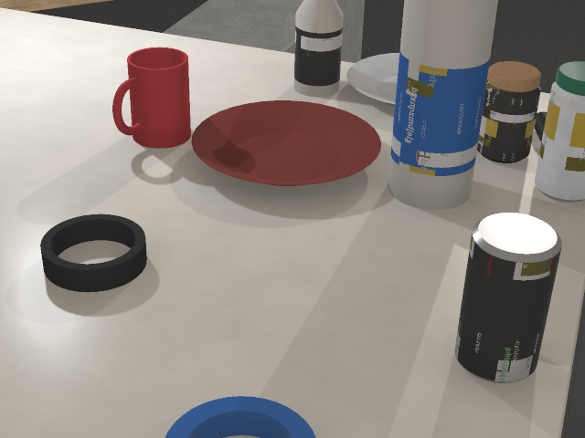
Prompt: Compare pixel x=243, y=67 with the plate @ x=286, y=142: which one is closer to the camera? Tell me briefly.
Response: Looks like the plate @ x=286, y=142.

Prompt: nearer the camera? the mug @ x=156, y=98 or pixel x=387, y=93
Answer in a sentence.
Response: The closer one is the mug @ x=156, y=98.

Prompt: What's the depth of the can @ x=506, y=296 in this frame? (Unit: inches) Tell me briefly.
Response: 27.1 inches or so.

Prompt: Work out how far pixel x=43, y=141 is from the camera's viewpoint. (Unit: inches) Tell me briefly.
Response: About 42.2 inches from the camera.

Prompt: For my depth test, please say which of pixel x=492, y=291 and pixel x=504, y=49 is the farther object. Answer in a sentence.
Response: I think pixel x=504, y=49.

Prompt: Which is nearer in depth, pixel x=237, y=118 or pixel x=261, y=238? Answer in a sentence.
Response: Pixel x=261, y=238 is closer to the camera.

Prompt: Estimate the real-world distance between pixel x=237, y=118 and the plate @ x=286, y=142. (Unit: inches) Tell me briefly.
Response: Looks like 2.7 inches.

